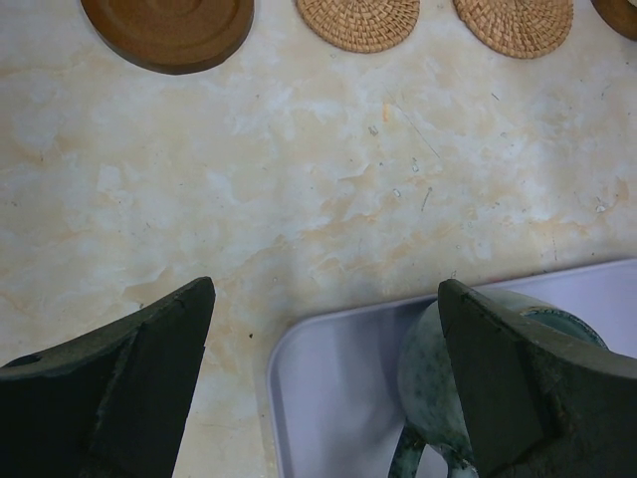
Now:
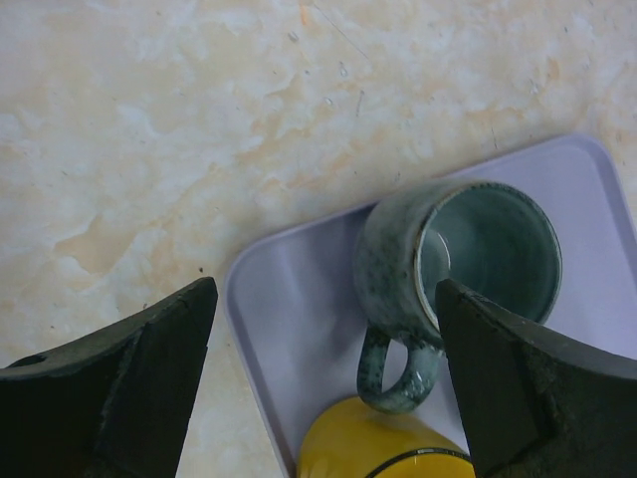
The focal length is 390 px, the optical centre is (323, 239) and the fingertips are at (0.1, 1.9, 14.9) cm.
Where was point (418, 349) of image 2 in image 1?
[459, 469]
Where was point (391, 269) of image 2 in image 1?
[443, 379]
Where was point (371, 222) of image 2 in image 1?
[426, 322]
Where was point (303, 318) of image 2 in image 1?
[340, 402]
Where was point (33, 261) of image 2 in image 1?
[103, 301]
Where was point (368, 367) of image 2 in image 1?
[400, 471]
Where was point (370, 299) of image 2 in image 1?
[414, 401]
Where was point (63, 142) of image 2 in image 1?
[153, 197]
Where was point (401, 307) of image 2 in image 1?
[448, 421]
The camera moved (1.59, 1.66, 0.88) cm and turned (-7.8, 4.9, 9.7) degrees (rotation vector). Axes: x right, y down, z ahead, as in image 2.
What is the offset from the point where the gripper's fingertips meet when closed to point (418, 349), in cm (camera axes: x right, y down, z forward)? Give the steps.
In image 1: (459, 469)
Lens distortion: small
Corrected for the turn = (459, 469) rotated by (7.8, -4.9, -9.7) degrees = (445, 377)
Shift in y = 377 − 349 = 28 px
Pixels from centre = 377 − 239 = 138 px
Depth = (focal length × move down − pixels from centre × move ahead) / shift = (390 × 1.66 − 138 × 0.88) / 28 = (647.4 − 121.44) / 28 = 525.96 / 28 = 18.8 cm
Right of the camera = (x − centre x) × depth / focal length = (418 − 323) × 18.8 / 390 = 4.6 cm
Down from the camera = (y − centre y) × depth / focal length = (349 − 239) × 18.8 / 390 = 5.3 cm
From the fingertips = (right, down, depth) − fingertips = (4.6, 5.3, 18.8) − (0.1, 1.9, 14.9) = (4.5, 3.4, 3.9) cm
Between the fingers? no
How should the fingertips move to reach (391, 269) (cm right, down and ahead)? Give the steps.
In image 1: (443, 379)
Lens distortion: small
Corrected for the turn = (443, 379) rotated by (7.8, -4.9, -9.7) degrees = (420, 301)
Shift in y = 301 − 269 = 32 px
Pixels from centre = 301 − 239 = 62 px
Depth = (focal length × move down − pixels from centre × move ahead) / shift = (390 × 1.66 − 62 × 0.88) / 32 = (647.4 − 54.56) / 32 = 592.84 / 32 = 18.5 cm
Right of the camera = (x − centre x) × depth / focal length = (391 − 323) × 18.5 / 390 = 3.2 cm
Down from the camera = (y − centre y) × depth / focal length = (269 − 239) × 18.5 / 390 = 1.4 cm
From the fingertips = (right, down, depth) − fingertips = (3.2, 1.4, 18.5) − (0.1, 1.9, 14.9) = (3.1, -0.5, 3.6) cm
Between the fingers? no
